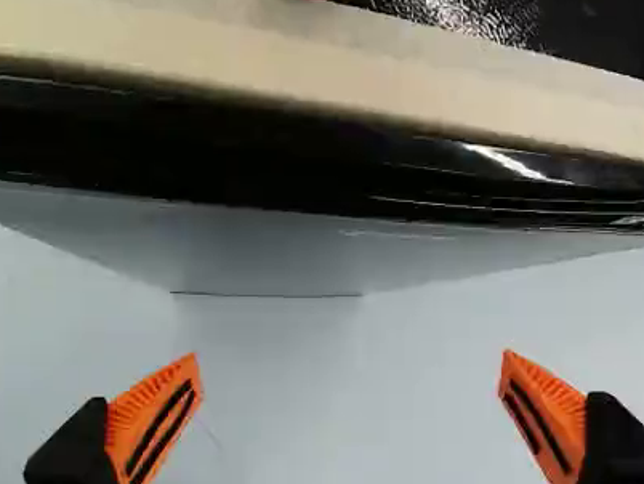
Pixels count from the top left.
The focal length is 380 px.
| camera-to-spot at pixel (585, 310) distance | 114.4cm |
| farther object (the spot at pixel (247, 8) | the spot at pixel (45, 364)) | the spot at pixel (45, 364) |
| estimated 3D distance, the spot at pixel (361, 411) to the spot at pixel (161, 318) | 52.6cm |
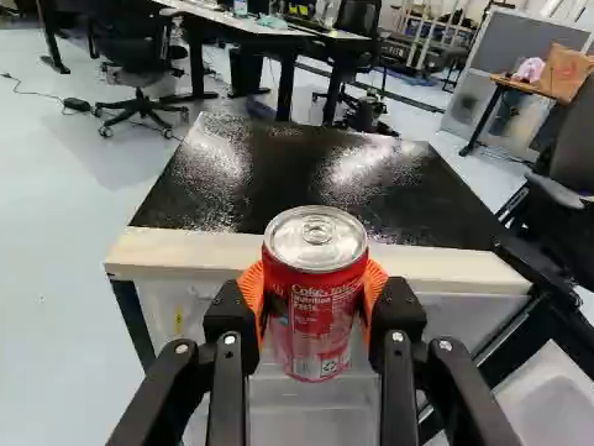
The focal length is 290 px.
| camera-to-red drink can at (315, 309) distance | 16.5cm |
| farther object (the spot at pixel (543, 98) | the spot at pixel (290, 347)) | the spot at pixel (543, 98) |
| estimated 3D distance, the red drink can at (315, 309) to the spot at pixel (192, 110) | 284.5cm |
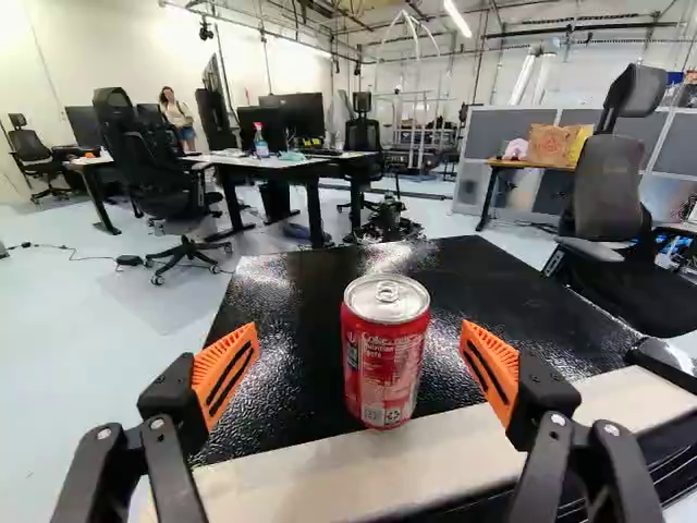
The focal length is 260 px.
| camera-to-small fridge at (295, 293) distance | 35.2cm |
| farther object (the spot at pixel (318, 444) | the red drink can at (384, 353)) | the spot at pixel (318, 444) |
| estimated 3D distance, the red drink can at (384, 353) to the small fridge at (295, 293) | 22.5cm |
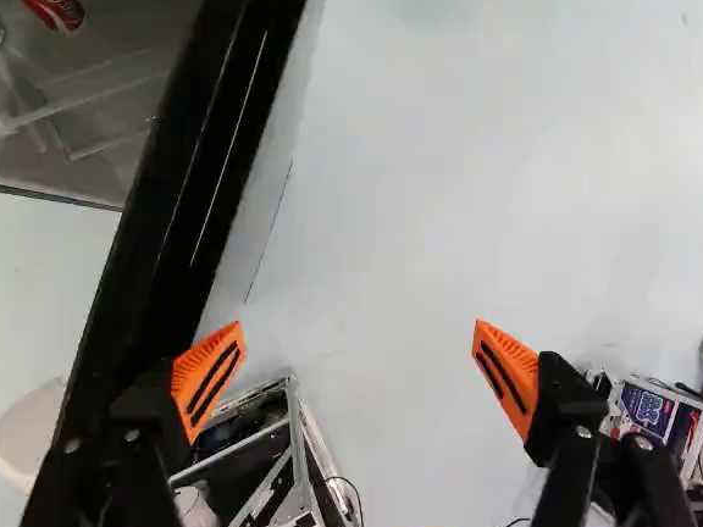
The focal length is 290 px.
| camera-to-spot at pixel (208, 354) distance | 14.5cm |
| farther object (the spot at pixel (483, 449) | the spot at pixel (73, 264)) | the spot at pixel (483, 449) |
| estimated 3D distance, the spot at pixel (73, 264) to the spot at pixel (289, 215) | 56.9cm |
